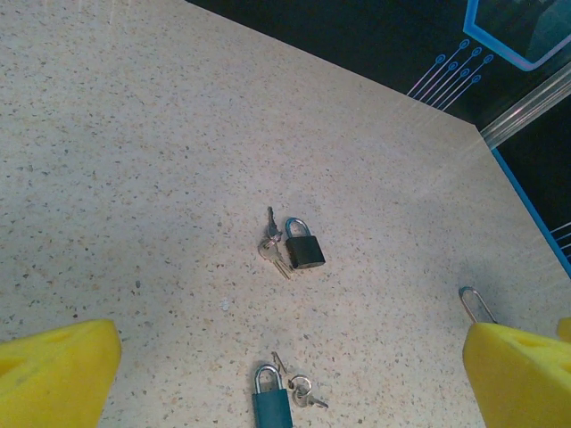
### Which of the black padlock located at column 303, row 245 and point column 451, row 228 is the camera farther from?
point column 451, row 228

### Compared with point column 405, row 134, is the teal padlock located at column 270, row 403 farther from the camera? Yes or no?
No.

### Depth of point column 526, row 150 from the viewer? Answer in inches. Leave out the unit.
29.8

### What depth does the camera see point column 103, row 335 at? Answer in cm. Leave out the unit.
8.7

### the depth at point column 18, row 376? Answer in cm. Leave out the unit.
6.3

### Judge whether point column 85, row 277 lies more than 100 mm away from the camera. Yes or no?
Yes.

